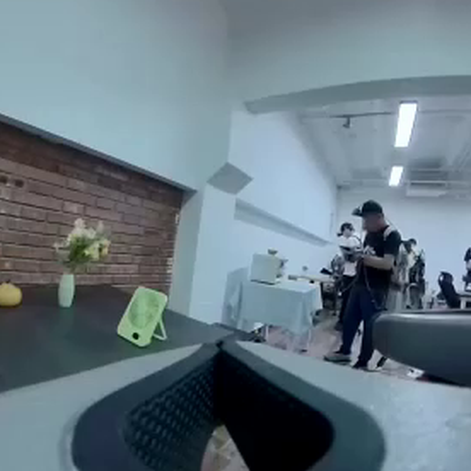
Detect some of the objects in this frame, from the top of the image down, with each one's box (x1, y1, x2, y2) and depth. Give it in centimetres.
flower vase: [58, 271, 75, 307], 86.0 cm
black office chair: [439, 271, 461, 309], 273.2 cm

